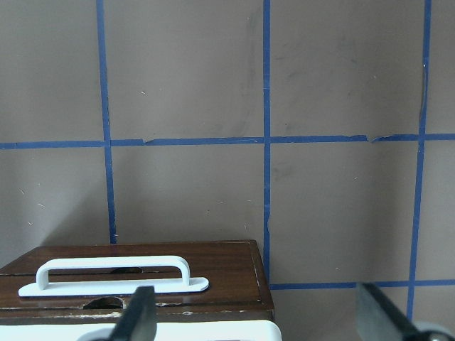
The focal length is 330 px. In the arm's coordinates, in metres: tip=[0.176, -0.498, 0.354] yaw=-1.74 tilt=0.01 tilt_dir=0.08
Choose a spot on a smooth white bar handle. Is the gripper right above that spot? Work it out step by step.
Smooth white bar handle: pixel (141, 261)
Going straight down, the gripper lands at: (238, 189)
Offset right in the picture ≈ -0.113 m
Offset up in the picture ≈ -0.058 m
Picture right, in the arm's axes = (cos(yaw), sin(yaw)) = (cos(-1.74), sin(-1.74)) = (-0.168, -0.986)
Picture up, in the arm's axes = (-sin(yaw), cos(yaw)) = (0.986, -0.168)
Move = offset right * picture right + offset up * picture up = -0.113 * (-0.168, -0.986) + (-0.058) * (0.986, -0.168) = (-0.038, 0.121) m
New position = tip + move = (0.176, -0.498) + (-0.038, 0.121) = (0.138, -0.377) m
Distance to move = sqrt((-0.038)^2 + 0.121^2) = 0.127 m
Lined up (within 0.02 m)? 0.127 >= 0.02, so no
